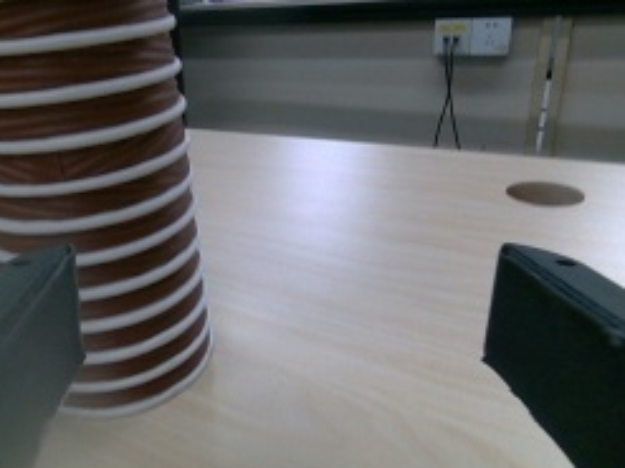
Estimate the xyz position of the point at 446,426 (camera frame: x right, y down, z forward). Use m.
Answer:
(0.048, 0.071, 0.210)

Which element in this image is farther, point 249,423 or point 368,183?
point 368,183

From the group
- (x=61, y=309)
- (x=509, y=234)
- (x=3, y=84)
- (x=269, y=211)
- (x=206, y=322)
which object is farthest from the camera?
(x=269, y=211)

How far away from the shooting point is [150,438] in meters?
0.201

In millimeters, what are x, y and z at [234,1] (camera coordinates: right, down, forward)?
(-234, -690, 1614)

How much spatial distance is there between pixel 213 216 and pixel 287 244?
0.074 metres

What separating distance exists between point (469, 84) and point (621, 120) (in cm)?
33.5

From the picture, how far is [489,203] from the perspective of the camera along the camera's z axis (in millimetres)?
405

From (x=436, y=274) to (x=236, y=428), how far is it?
0.153 metres

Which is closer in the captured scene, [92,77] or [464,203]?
[92,77]

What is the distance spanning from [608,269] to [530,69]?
3.840 feet

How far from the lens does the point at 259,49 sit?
63.41 inches

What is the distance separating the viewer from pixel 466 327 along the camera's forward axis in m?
0.267

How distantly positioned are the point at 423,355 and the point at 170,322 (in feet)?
0.365

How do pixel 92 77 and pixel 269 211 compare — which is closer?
pixel 92 77

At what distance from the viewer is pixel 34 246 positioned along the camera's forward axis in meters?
0.179

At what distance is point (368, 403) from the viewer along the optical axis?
221mm

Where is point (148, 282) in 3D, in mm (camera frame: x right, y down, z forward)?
(-61, 18, 198)

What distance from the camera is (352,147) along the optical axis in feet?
1.776

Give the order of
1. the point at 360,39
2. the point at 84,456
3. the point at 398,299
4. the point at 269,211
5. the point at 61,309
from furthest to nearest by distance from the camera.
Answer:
the point at 360,39, the point at 269,211, the point at 398,299, the point at 84,456, the point at 61,309

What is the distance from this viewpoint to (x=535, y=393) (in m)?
0.092

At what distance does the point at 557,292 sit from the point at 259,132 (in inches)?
65.94

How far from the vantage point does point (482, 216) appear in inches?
15.13
